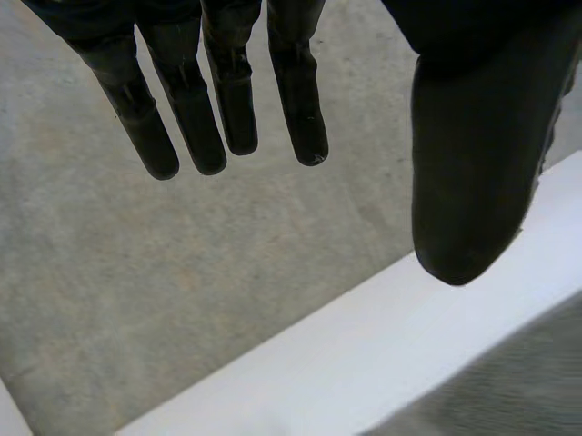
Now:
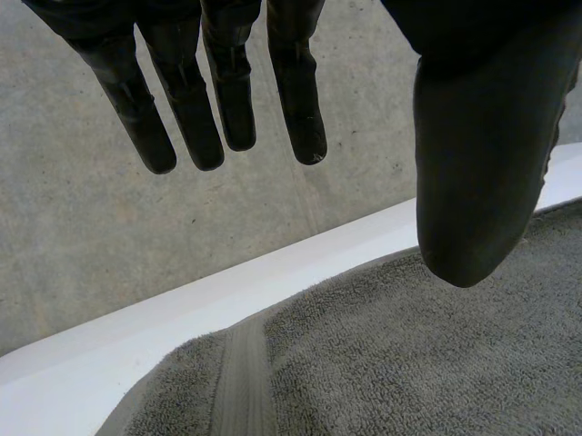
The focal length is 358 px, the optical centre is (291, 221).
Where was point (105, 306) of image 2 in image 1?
[177, 384]
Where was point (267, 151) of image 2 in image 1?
[320, 192]
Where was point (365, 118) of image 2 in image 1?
[408, 145]
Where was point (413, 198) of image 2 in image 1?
hidden
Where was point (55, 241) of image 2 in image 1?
[118, 321]
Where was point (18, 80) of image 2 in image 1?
[67, 159]
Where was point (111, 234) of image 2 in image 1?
[175, 305]
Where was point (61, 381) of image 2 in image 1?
out of view
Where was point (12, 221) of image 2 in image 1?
[73, 307]
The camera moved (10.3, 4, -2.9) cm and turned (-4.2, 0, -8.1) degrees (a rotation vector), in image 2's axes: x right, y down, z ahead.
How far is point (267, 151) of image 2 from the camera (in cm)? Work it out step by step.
Match in image 1: (320, 192)
Lens distortion: small
Corrected for the turn = (320, 192) rotated by (4.2, 0, 8.1) degrees = (326, 170)
Parallax in x = 326 - 267 = 59 px
Pixels from centre = 326 - 291 = 35 px
Depth = (focal length * move right - pixels from centre * move ahead) / parallax = (358 * 10.3 - 35 * (-2.9)) / 59 = (3687.4 - (-101.5)) / 59 = 3788.9 / 59 = 64.2 cm
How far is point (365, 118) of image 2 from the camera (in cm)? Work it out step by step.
Match in image 1: (408, 145)
Lens distortion: small
Corrected for the turn = (408, 145) rotated by (4.2, 0, 8.1) degrees = (422, 135)
Parallax in x = 422 - 365 = 57 px
Pixels from centre = 422 - 291 = 131 px
Depth = (focal length * move right - pixels from centre * move ahead) / parallax = (358 * 10.3 - 131 * (-2.9)) / 57 = (3687.4 - (-379.9)) / 57 = 4067.3 / 57 = 71.4 cm
